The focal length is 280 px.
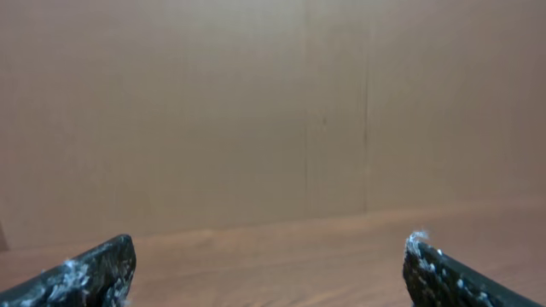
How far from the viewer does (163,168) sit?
0.612m

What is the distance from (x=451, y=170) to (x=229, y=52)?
61.5 cm

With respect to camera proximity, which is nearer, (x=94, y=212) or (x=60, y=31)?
(x=60, y=31)

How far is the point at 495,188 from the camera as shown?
0.726 m

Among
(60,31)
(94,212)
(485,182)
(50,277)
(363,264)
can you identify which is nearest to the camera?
(50,277)

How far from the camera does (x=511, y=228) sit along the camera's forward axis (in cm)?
56.5

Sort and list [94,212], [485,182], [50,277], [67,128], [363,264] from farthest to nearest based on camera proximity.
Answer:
[485,182] → [94,212] → [67,128] → [363,264] → [50,277]

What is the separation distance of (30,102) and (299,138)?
1.835 feet

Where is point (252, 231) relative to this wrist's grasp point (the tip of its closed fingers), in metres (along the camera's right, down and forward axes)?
(-0.048, 0.140, 0.527)

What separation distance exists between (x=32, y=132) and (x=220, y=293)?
20.02 inches

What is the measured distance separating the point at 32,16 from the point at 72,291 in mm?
679

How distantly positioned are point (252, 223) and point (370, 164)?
1.039 feet

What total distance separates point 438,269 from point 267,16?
59.4 centimetres

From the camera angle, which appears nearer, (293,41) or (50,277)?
(50,277)

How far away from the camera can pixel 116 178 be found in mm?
605

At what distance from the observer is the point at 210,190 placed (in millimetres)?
633

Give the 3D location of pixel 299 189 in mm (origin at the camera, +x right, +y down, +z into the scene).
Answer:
(60, 85, 659)

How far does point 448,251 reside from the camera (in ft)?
1.639

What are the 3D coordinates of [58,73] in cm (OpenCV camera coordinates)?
(-43.1, -16.1, 54.8)

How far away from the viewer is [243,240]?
0.591 meters

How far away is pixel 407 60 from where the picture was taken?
0.630 metres

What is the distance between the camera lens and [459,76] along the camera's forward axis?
652mm

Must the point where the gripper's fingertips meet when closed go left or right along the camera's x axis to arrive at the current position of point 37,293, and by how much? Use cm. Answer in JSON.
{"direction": "left", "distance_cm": 4.9}

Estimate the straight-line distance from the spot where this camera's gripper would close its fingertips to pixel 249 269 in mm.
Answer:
429

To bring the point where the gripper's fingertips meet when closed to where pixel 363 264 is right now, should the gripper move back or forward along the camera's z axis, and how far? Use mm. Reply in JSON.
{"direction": "forward", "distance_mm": 386}

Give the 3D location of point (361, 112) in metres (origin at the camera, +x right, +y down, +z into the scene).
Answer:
(0.203, -0.097, 0.642)

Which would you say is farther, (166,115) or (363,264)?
(166,115)
